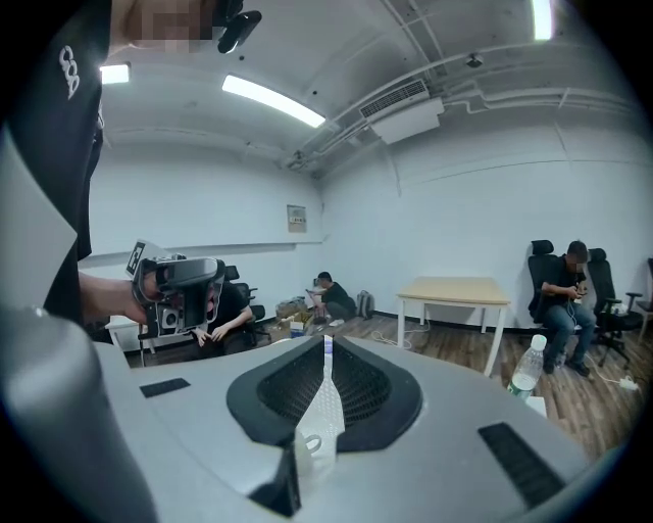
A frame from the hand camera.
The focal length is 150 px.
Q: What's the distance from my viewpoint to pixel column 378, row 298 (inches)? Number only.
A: 104.4
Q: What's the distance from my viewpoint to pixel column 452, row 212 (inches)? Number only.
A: 67.9
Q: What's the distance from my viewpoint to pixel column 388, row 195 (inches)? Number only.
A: 93.1
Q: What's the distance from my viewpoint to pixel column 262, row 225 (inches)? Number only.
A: 102.7
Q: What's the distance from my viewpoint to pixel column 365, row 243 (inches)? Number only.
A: 108.5
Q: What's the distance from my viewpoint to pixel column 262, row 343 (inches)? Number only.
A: 78.8
